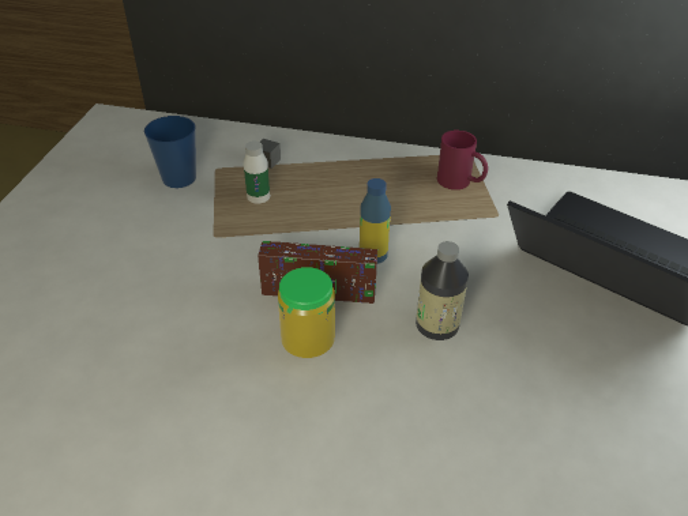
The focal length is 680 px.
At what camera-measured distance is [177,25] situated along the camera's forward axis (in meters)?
1.609

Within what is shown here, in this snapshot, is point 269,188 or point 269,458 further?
point 269,188

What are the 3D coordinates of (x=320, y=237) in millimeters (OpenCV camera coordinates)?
(-41, -36, 1204)

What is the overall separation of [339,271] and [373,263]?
0.183 ft

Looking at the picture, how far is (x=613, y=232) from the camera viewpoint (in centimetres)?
120.3

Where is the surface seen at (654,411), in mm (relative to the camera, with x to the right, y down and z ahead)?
(433, 215, 936)

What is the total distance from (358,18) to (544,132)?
1.656ft

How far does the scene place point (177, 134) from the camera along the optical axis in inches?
51.44

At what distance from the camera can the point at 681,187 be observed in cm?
132.5

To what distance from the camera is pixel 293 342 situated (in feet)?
3.215

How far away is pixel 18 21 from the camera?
240.6 cm

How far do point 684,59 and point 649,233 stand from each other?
1.502 ft

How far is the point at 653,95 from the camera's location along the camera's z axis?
147.0 cm

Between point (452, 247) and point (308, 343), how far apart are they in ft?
0.809

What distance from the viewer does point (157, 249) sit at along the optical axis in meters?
1.177

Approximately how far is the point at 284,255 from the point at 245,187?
10.80 inches

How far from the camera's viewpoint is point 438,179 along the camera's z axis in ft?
4.345

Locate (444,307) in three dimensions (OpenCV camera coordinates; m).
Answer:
(0.146, 0.071, 0.980)

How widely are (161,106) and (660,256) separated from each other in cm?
125.2
